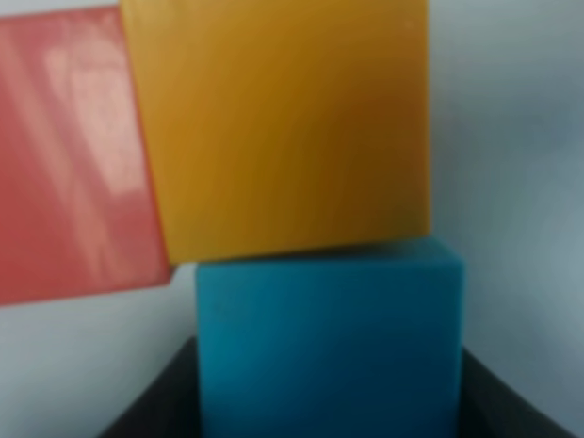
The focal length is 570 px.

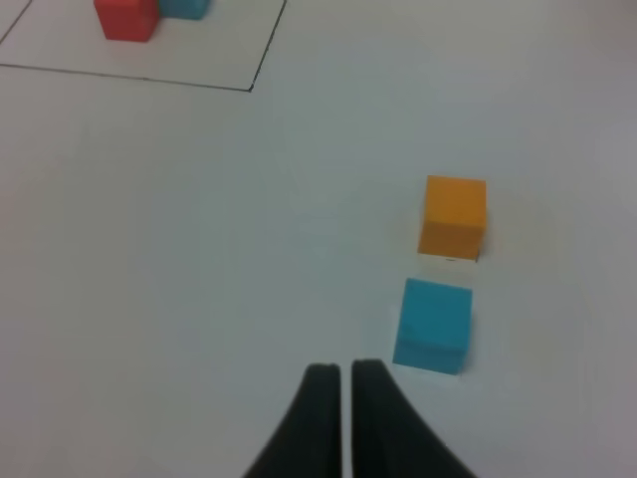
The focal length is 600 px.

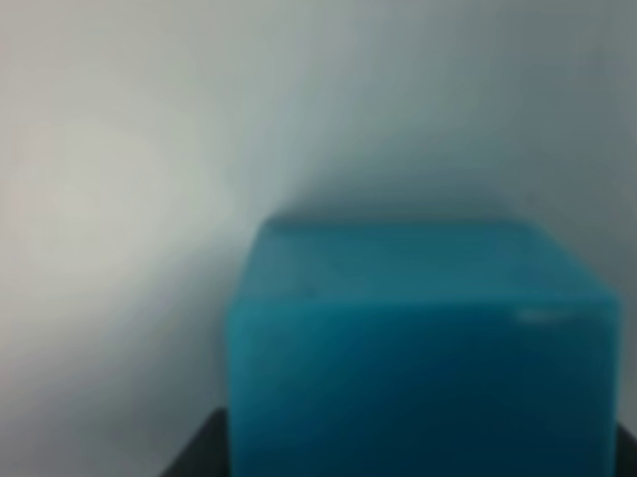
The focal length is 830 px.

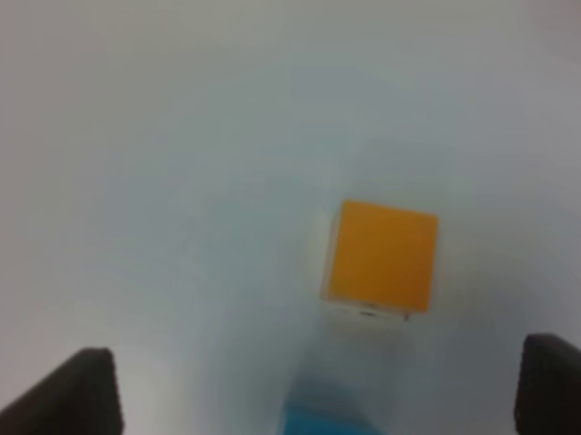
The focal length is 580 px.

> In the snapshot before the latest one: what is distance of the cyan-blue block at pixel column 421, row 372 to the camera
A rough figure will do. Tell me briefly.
It's about 0.09 meters away.
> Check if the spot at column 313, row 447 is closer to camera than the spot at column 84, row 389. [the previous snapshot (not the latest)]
yes
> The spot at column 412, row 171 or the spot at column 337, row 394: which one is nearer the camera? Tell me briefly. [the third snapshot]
That would be the spot at column 337, row 394.
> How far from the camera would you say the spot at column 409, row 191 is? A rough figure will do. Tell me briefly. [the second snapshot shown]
It's roughly 0.46 meters from the lens.
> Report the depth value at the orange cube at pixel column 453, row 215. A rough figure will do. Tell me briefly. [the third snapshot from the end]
It's about 0.40 meters away.
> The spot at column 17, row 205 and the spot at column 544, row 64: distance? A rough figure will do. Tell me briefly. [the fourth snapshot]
Straight line: 0.26 meters.
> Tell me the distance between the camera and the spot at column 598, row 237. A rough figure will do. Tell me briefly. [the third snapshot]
It's 0.12 meters away.
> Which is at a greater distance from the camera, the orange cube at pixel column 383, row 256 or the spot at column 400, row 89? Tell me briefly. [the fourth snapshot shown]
It's the spot at column 400, row 89.
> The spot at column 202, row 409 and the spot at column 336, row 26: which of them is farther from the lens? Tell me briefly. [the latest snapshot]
The spot at column 336, row 26, it's more distant.
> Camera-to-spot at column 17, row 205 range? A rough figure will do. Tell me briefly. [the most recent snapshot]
Somewhere near 0.26 meters.
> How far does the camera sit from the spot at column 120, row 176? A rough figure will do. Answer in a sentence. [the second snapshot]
The camera is 0.47 meters from the spot at column 120, row 176.
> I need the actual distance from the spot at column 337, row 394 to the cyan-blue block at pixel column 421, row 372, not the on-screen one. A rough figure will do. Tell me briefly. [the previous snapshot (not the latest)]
Around 0.01 meters.
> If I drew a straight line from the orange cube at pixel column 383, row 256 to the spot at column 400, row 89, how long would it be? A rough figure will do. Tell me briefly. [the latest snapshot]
Just about 0.10 meters.
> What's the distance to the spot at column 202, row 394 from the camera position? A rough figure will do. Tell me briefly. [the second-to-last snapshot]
0.12 meters.
